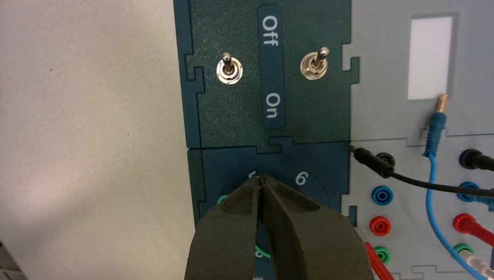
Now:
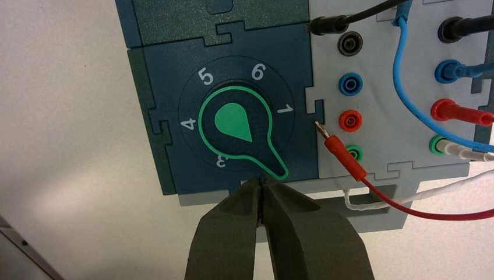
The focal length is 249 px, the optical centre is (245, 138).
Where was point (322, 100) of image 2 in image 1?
[355, 206]
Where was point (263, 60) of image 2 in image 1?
[306, 169]
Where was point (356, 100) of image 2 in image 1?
[387, 209]
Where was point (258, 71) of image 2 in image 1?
[301, 178]
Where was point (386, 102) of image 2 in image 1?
[413, 212]
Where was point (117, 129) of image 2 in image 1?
[149, 193]
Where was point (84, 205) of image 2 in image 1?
[105, 262]
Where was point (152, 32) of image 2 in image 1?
[212, 138]
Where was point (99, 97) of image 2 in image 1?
[137, 163]
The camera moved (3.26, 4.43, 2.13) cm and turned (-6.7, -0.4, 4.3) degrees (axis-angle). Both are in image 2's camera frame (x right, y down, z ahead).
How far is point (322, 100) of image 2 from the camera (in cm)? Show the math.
Match in image 1: (355, 206)
Lens distortion: small
Without the rotation = (355, 206) rotated by (6.7, 0.4, -4.3) degrees = (358, 167)
Parallax in y = 167 - 100 = 67 px
Pixels from centre = 167 - 138 = 29 px
Depth = (focal length × move down - pixels from centre × move ahead) / parallax = (249 × 4.43 - 29 × 2.13) / 67 = (1103.07 - 61.77) / 67 = 1041.3 / 67 = 15.5 cm
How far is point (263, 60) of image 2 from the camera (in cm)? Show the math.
Match in image 1: (306, 169)
Lens distortion: small
Without the rotation = (306, 169) rotated by (6.7, 0.4, -4.3) degrees = (308, 135)
Parallax in y = 135 - 60 = 75 px
Pixels from centre = 135 - 138 = -3 px
Depth = (focal length × move down - pixels from centre × move ahead) / parallax = (249 × 4.43 - (-3) × 2.13) / 75 = (1103.07 - (-6.39)) / 75 = 1109.46 / 75 = 14.8 cm
